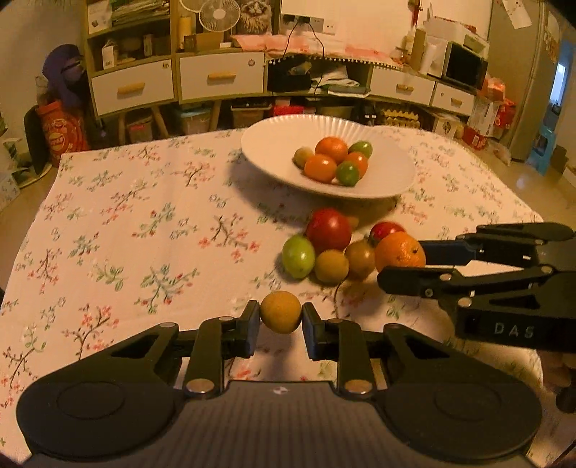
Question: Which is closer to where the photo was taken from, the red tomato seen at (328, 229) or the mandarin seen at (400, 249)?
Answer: The mandarin.

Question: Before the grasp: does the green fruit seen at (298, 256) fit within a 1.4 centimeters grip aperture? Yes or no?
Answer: No.

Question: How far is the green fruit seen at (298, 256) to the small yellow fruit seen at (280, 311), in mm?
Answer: 72 millimeters.

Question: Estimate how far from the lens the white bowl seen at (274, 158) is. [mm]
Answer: 298 millimeters.

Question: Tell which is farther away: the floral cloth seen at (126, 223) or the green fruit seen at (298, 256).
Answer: The floral cloth.

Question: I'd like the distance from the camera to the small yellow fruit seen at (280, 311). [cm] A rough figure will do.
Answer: 14 centimeters.

